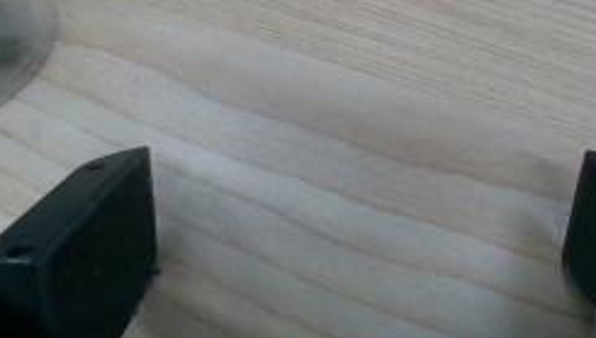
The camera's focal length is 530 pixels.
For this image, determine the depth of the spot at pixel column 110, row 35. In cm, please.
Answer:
~12.6 cm
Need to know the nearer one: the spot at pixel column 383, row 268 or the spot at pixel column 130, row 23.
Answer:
the spot at pixel column 383, row 268
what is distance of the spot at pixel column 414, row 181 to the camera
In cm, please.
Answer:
~10.8 cm
